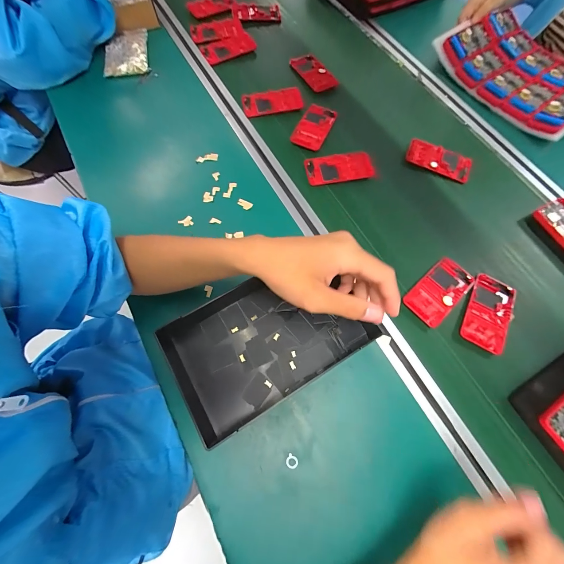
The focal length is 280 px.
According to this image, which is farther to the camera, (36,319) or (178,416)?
(178,416)

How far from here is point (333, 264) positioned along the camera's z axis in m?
0.251

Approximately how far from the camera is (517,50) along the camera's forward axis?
2.193 feet

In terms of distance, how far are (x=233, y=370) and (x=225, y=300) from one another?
104 millimetres

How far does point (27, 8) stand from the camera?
51.2 centimetres

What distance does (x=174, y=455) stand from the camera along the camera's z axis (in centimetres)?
42.6

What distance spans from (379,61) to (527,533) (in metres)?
0.877

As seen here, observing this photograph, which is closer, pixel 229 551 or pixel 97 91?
pixel 229 551

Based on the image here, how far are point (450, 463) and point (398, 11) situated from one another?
3.657 feet

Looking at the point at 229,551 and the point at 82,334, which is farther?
the point at 82,334

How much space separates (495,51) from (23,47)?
1.002 meters

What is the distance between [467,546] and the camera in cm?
25.4

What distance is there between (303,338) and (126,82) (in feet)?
2.267

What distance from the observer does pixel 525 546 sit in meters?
0.238

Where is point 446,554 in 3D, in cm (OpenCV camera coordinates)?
(15.4, 25.4, 25.7)

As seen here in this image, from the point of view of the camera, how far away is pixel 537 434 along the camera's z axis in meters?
0.366

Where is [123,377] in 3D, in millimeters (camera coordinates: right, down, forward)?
(-236, 142, 410)

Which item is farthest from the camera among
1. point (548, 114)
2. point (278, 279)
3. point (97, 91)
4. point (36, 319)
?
point (97, 91)

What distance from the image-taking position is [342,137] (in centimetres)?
59.0

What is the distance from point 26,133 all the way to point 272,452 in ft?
3.126

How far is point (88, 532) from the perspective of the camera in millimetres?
328

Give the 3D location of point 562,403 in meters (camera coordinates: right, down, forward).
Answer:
(0.375, 0.163, 0.369)

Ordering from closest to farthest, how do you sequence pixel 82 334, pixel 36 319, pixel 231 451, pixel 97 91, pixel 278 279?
pixel 278 279
pixel 36 319
pixel 231 451
pixel 82 334
pixel 97 91
